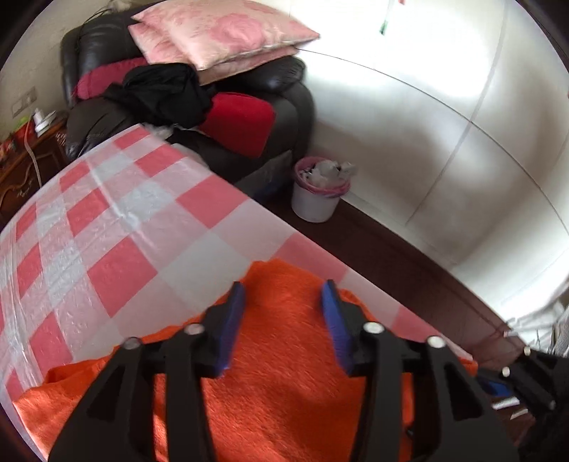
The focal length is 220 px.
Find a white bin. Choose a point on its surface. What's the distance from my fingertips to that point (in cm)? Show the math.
Where the fingertips would meet: at (284, 292), depth: about 13.1 cm
White bin: at (316, 192), depth: about 81.2 cm
Forward = object depth - fingertip depth = 81.2 - 13.1 = 68.1 cm
Right of the fingertips: about 11.9 cm
Down from the fingertips: about -19.4 cm
Straight-line distance = sqrt(forward^2 + right^2 + down^2) = sqrt(68.1^2 + 11.9^2 + (-19.4)^2) = 71.8 cm
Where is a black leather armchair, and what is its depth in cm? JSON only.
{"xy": [284, 93], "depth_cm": 69.3}
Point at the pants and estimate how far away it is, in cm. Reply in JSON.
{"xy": [281, 355], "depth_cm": 8.9}
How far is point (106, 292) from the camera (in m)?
0.123
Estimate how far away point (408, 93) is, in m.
0.566
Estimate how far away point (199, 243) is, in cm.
16.3
